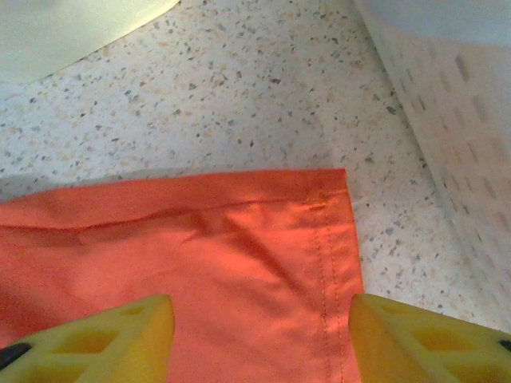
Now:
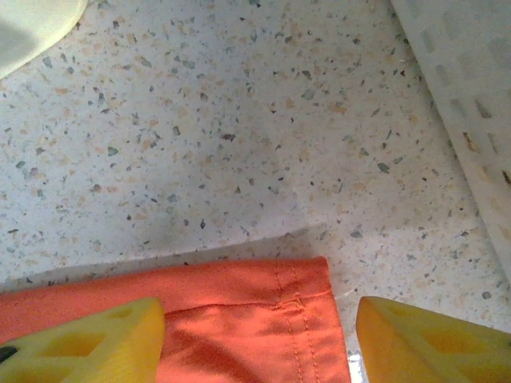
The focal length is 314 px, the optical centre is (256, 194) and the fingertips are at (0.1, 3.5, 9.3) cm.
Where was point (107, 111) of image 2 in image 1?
[192, 59]
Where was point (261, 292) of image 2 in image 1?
[292, 190]
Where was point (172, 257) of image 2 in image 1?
[226, 167]
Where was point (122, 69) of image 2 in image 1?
[205, 32]
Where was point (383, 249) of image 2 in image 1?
[390, 173]
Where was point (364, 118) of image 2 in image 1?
[377, 73]
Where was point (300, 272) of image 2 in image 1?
[324, 176]
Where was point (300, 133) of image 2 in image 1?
[328, 81]
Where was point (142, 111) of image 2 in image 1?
[216, 60]
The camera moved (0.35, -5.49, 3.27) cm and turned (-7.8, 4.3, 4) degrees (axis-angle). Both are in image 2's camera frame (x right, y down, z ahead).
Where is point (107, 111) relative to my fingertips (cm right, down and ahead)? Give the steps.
Match in image 1: (192, 59)
Lens distortion: small
Without the rotation = (192, 59) rotated by (7.8, -4.3, -4) degrees = (150, 8)
Parallax in y = 8 - 111 = -103 px
Pixels from centre = 8 - 194 = -186 px
Depth = (focal length × move down - pixels from centre × move ahead) / parallax = (314 × (-5.49) - (-186) × 3.27) / (-103) = (-1723.86 - (-608.22)) / (-103) = -1115.64 / (-103) = 10.8 cm
Right of the camera = (x - centre x) × depth / focal length = (107 - 256) × 10.8 / 314 = -5.1 cm
Down from the camera = (y - centre y) × depth / focal length = (111 - 194) × 10.8 / 314 = -2.9 cm
From the fingertips = (right, down, depth) - fingertips = (-5.1, -2.9, 10.8) - (0.1, 3.5, 9.3) = (-5.2, -6.4, 1.5) cm
Between the fingers? no
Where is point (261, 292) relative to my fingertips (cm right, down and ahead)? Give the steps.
Match in image 1: (292, 190)
Lens distortion: small
Without the rotation = (292, 190) rotated by (7.8, -4.3, -4) degrees = (267, 145)
Parallax in y = 145 - 292 = -147 px
Pixels from centre = 145 - 194 = -49 px
Depth = (focal length × move down - pixels from centre × move ahead) / parallax = (314 × (-5.49) - (-49) × 3.27) / (-147) = (-1723.86 - (-160.23)) / (-147) = -1563.63 / (-147) = 10.6 cm
Right of the camera = (x - centre x) × depth / focal length = (261 - 256) × 10.6 / 314 = 0.2 cm
Down from the camera = (y - centre y) × depth / focal length = (292 - 194) × 10.6 / 314 = 3.3 cm
From the fingertips = (right, down, depth) - fingertips = (0.2, 3.3, 10.6) - (0.1, 3.5, 9.3) = (0.1, -0.2, 1.3) cm
Between the fingers? maybe
